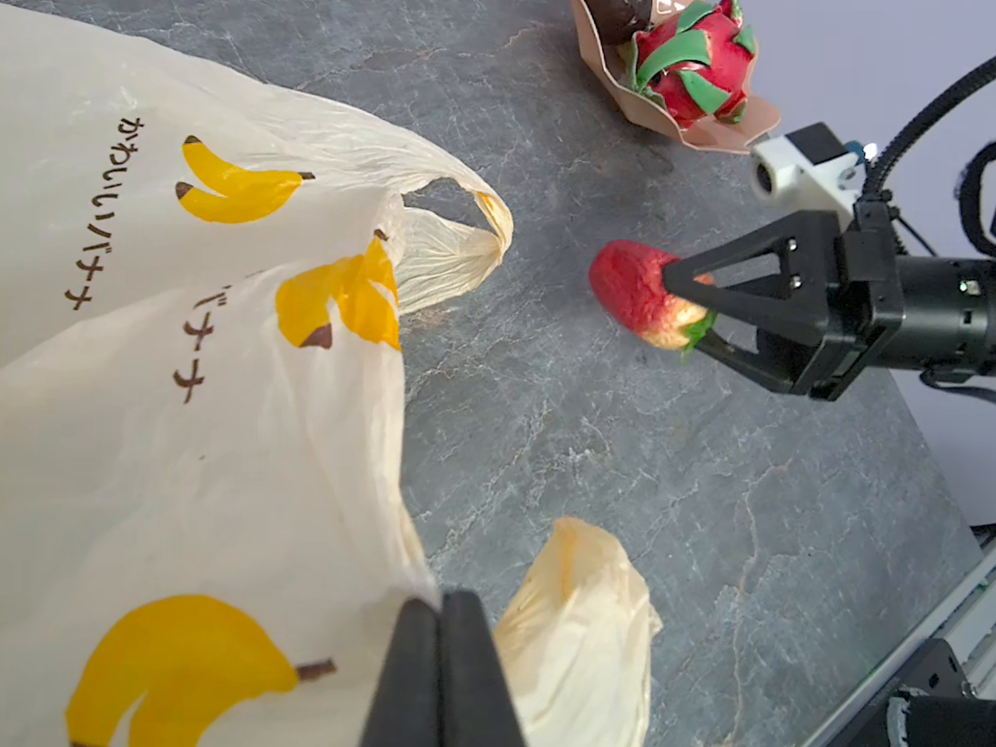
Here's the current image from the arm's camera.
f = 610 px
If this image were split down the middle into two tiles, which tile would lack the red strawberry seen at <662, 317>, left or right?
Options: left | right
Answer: left
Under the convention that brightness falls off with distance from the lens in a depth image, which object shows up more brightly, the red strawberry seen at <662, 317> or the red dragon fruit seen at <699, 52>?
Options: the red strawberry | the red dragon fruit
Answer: the red strawberry
